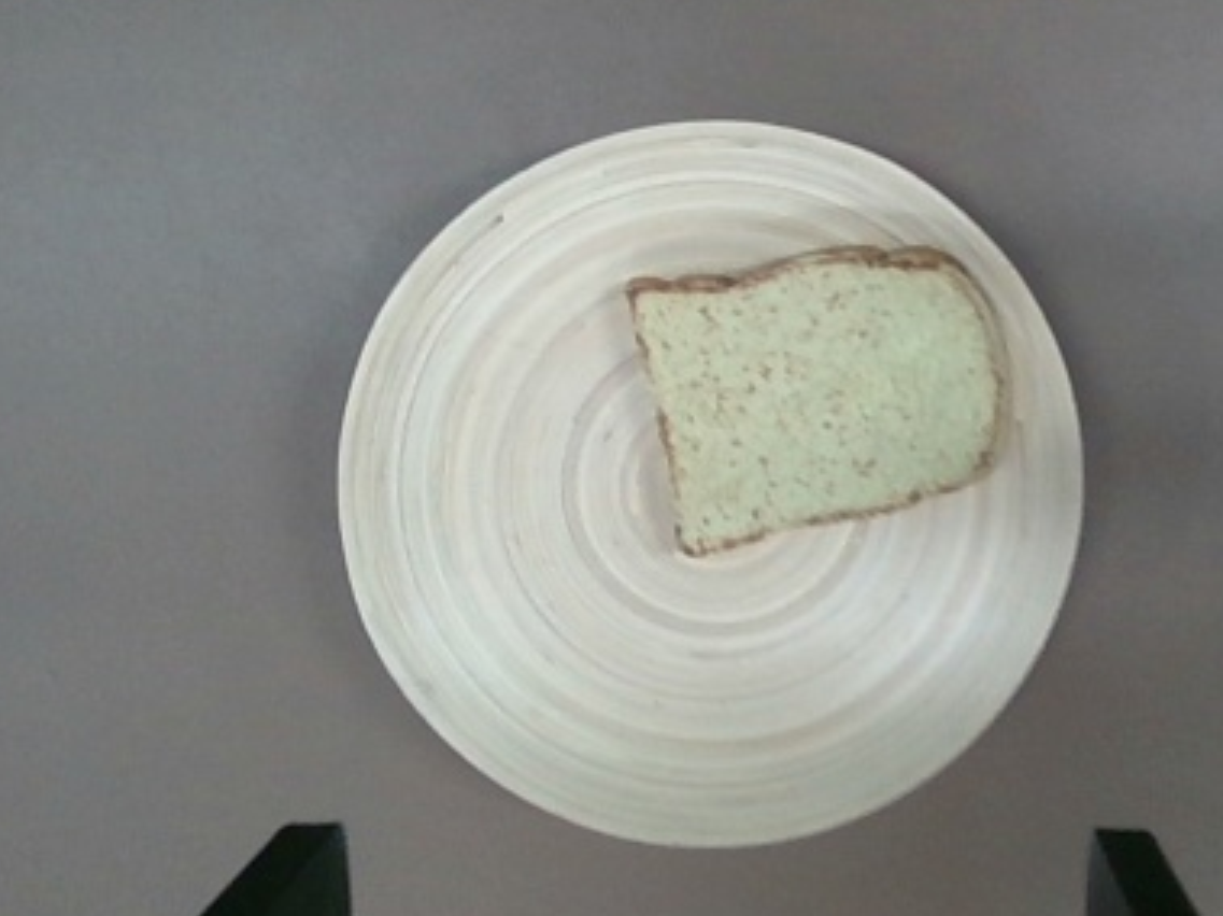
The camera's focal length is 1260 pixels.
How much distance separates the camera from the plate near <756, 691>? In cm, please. 54.9 cm, roughly.
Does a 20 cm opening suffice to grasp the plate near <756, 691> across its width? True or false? false
